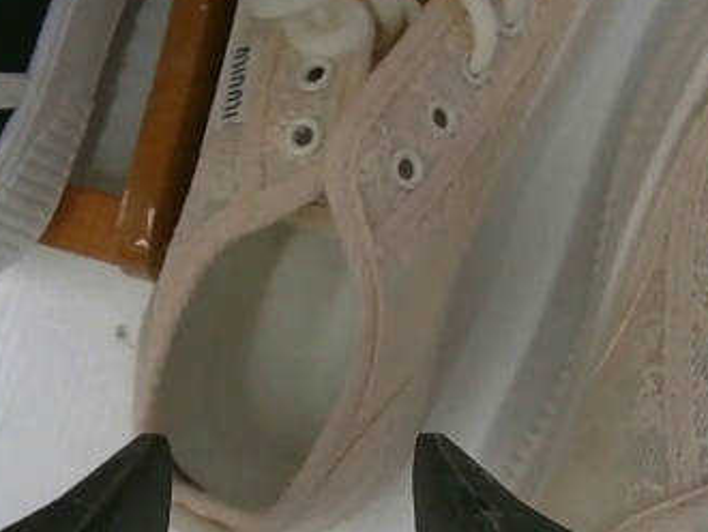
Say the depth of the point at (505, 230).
0.255 metres.
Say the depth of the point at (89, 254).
0.243 metres.
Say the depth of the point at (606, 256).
0.214 metres.
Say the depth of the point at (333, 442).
0.181 metres.
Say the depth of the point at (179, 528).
0.192 metres.
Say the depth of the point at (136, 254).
0.235 metres.
